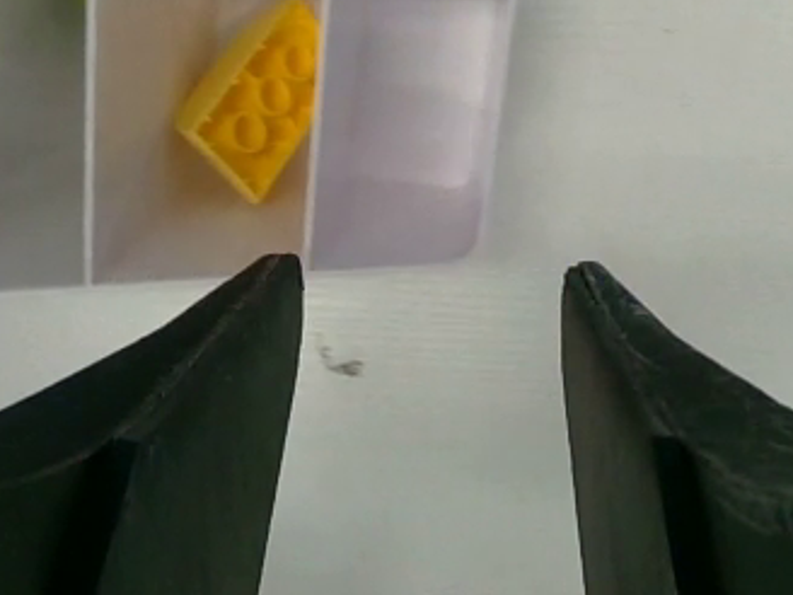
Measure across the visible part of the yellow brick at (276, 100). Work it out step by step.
Physical span ≈ 3.7 cm
Opposite edges: (221, 53), (311, 130)
Apparent span = √((311 - 221)² + (130 - 53)²) = 118 px
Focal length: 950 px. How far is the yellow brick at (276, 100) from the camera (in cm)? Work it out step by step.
Depth = focal length × physical span / apparent span = 950 × 3.7 / 118 = 29.8 cm
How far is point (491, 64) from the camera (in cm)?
32.8
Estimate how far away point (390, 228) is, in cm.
29.7
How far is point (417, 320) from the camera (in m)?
0.352
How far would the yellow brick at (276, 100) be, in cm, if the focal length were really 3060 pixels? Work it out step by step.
Depth = focal length × physical span / apparent span = 3060 × 3.7 / 118 = 95.9 cm
